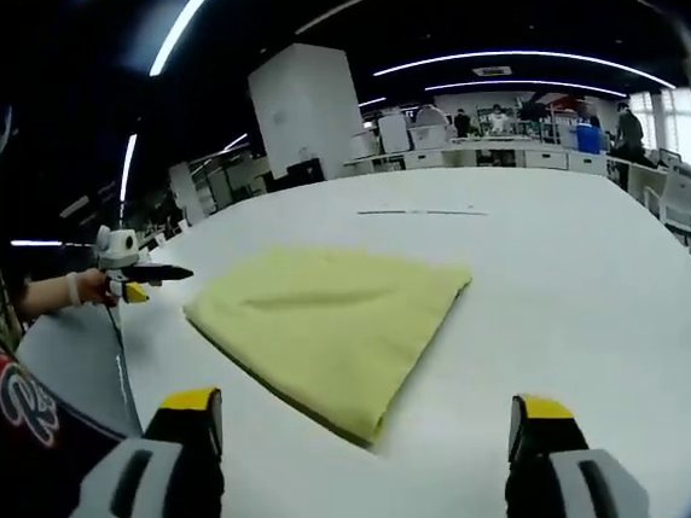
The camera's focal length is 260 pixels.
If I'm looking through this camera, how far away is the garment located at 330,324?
around 237 mm
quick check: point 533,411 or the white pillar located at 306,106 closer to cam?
point 533,411
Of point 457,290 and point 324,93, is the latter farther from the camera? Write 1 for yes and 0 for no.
1
